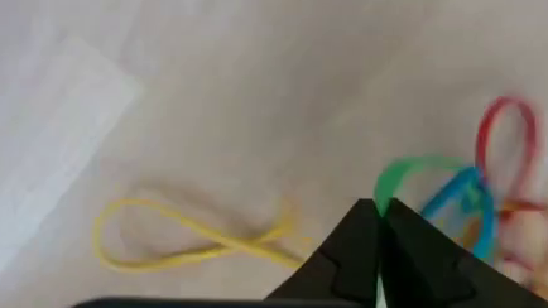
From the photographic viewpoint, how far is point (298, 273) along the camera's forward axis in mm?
67

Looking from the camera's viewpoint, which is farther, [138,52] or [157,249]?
[157,249]

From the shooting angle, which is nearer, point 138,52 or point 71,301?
point 138,52

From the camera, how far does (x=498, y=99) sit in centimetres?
11.5

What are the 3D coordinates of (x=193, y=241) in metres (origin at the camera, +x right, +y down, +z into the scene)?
(-0.027, 0.030, 0.144)

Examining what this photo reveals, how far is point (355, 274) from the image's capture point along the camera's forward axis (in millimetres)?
65

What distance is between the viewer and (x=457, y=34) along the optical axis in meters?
0.11

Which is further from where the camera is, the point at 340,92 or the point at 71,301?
the point at 71,301

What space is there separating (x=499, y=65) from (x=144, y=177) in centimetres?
11.4

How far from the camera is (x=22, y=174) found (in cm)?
14.0

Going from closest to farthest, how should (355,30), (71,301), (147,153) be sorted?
(355,30) < (147,153) < (71,301)

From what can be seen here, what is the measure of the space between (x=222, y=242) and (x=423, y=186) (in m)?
0.07

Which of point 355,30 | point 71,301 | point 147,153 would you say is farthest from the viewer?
point 71,301

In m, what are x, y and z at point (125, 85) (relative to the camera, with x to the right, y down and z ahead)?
(-0.043, -0.020, 0.126)

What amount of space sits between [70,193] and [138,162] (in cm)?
2.6

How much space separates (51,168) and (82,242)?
0.03 m

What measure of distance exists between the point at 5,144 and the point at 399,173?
0.12 meters

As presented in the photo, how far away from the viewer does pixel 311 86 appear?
4.72 inches

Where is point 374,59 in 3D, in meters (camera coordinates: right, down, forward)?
(0.029, -0.027, 0.115)

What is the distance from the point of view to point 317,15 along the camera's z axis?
0.368 ft

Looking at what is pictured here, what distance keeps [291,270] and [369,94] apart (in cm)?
6.8

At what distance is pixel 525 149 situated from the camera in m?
0.12

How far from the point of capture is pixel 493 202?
0.13 meters
